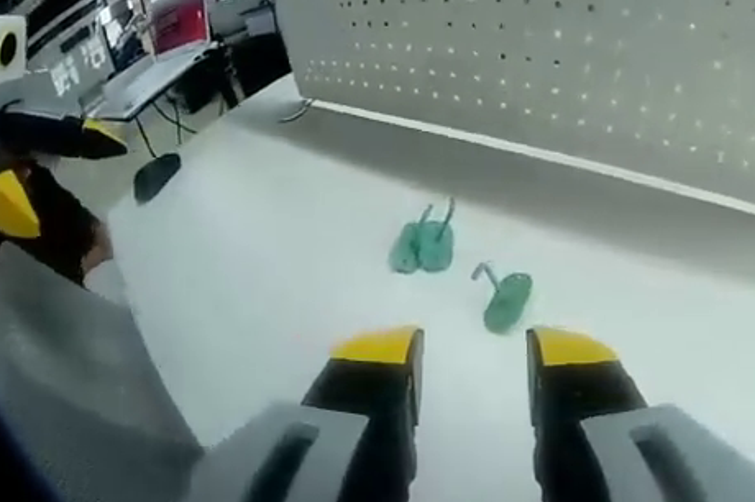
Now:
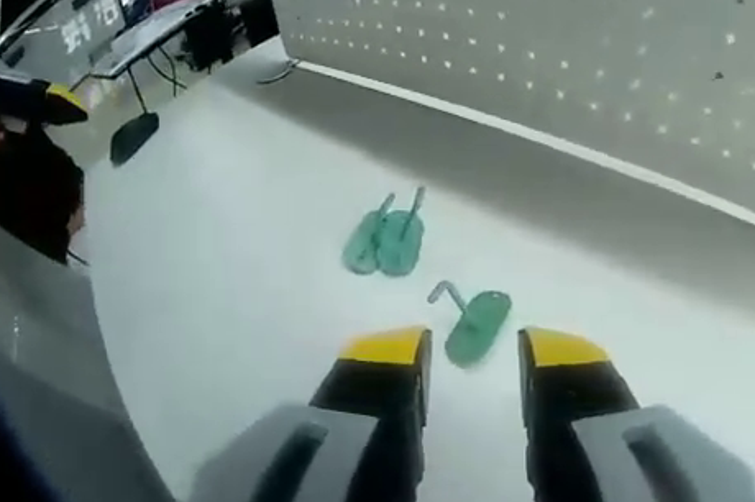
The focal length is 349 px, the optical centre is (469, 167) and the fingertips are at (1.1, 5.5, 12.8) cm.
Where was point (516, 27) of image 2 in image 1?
[513, 62]
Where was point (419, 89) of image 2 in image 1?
[429, 120]
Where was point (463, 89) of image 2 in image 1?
[469, 118]
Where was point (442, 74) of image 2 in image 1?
[450, 106]
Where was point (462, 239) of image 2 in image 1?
[488, 241]
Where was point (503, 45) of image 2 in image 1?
[503, 79]
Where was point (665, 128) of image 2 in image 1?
[643, 135]
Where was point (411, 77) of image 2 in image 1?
[421, 111]
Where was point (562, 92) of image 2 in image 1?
[555, 114]
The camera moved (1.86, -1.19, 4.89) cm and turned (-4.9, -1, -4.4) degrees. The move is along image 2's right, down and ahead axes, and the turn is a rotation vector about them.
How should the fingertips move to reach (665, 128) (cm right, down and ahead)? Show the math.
Same point in image 1: (643, 135)
Lens distortion: too large to triangulate
Depth by eye ~ 21.2 cm
Right of the camera ~ 13.5 cm
Down from the camera ~ -2.6 cm
Offset = (right, down, depth) - fingertips = (13.5, -2.6, 21.2) - (1.1, 5.5, 12.8) = (12.4, -8.1, 8.4) cm
Between the fingers? no
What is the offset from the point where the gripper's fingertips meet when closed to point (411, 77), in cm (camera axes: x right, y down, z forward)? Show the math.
Same point in image 1: (421, 111)
Lens distortion: too large to triangulate
Depth by eye ~ 32.2 cm
Right of the camera ~ -5.6 cm
Down from the camera ~ -8.5 cm
Offset = (right, down, depth) - fingertips = (-5.6, -8.5, 32.2) - (1.1, 5.5, 12.8) = (-6.7, -14.0, 19.4) cm
Between the fingers? no
